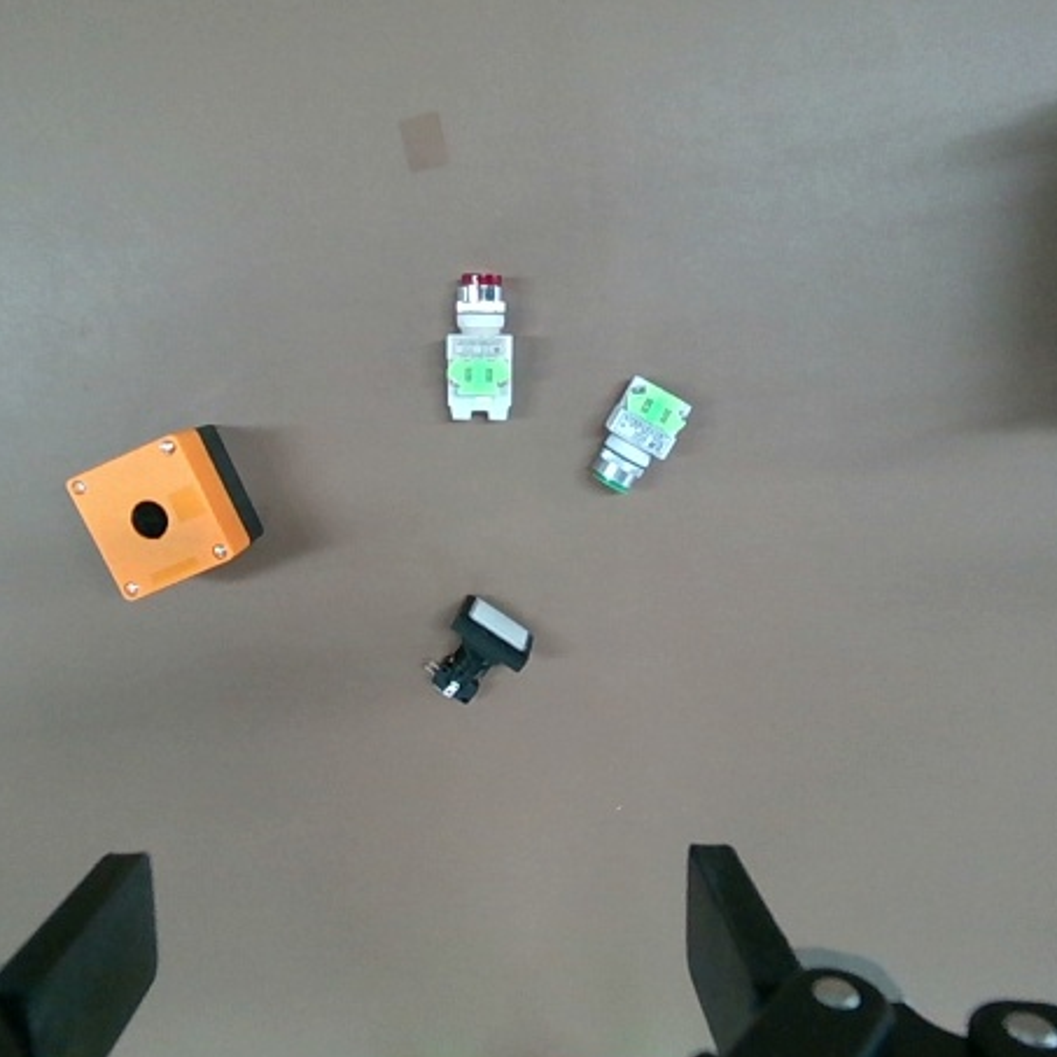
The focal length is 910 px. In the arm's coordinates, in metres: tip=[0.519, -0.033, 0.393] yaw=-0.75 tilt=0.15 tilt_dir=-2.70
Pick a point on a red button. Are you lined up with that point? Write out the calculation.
Red button: at (477, 362)
Spot straight below the gripper: (503, 480)
Error right in the picture ≈ -0.014 m
Error up in the picture ≈ 0.073 m
Picture right, in the arm's axes = (cos(yaw), sin(yaw)) = (cos(-0.75), sin(-0.75)) = (0.732, -0.682)
Picture up, in the arm's axes = (-sin(yaw), cos(yaw)) = (0.682, 0.732)
Move = error right × picture right + error up × picture up = -0.014 × (0.732, -0.682) + 0.073 × (0.682, 0.732) = (0.040, 0.063) m
Goal = tip + move = (0.519, -0.033) + (0.040, 0.063) = (0.559, 0.030) m
Distance to move = √(0.040² + 0.063²) = 0.075 m
Lined up (within 0.02 m)? 0.075 ≥ 0.02, so no
